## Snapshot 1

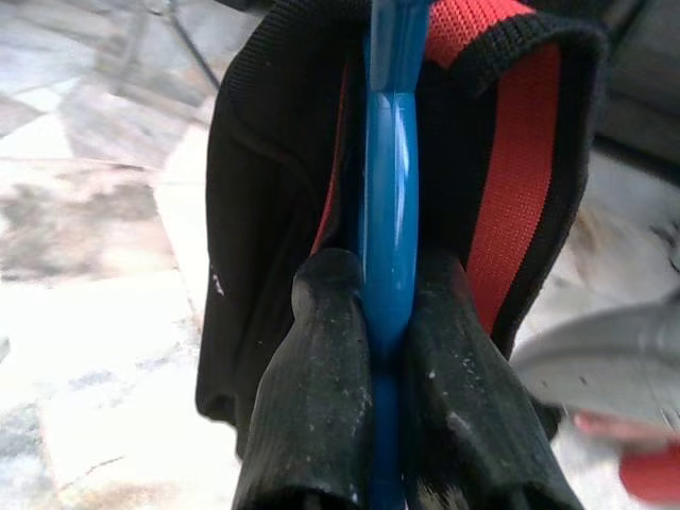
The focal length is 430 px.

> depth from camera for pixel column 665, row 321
about 0.308 meters
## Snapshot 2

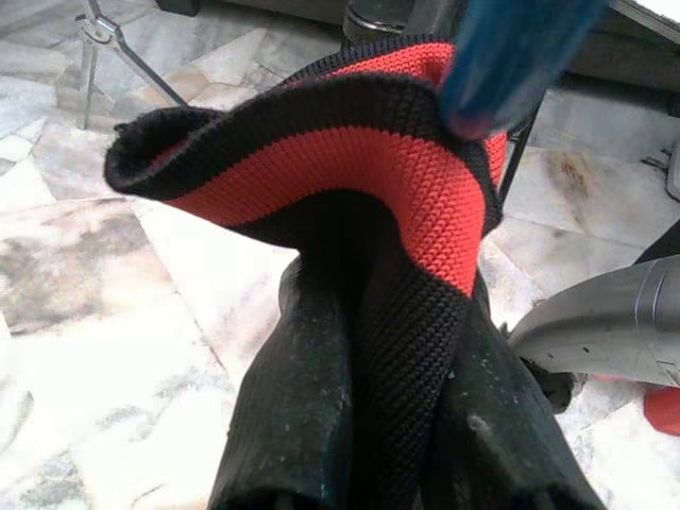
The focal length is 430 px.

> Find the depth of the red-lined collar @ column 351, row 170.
about 0.062 meters
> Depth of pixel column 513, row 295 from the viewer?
about 0.919 meters
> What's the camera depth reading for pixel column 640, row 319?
about 0.317 meters
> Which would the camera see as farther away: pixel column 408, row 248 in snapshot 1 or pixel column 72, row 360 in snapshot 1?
pixel column 72, row 360 in snapshot 1
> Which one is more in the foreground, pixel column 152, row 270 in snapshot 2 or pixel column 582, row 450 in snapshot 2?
pixel column 582, row 450 in snapshot 2
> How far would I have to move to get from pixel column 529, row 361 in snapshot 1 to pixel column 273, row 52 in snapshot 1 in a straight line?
about 0.391 meters
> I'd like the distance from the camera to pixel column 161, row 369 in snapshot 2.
about 0.791 meters
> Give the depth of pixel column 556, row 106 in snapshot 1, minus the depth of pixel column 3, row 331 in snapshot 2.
-0.738 meters
